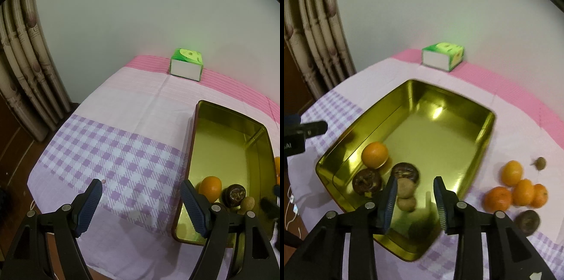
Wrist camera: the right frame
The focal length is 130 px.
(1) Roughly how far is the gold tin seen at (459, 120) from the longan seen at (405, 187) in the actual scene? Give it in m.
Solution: roughly 0.162 m
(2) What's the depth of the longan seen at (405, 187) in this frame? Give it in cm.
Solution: Its depth is about 13.6 cm.
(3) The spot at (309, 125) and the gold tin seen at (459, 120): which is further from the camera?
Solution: Looks like the gold tin seen at (459, 120).
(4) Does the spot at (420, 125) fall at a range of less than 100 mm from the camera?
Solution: Nope
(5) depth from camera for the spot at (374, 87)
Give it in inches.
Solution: It's 12.2 in away.
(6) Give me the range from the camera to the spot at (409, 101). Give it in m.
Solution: Roughly 0.269 m.
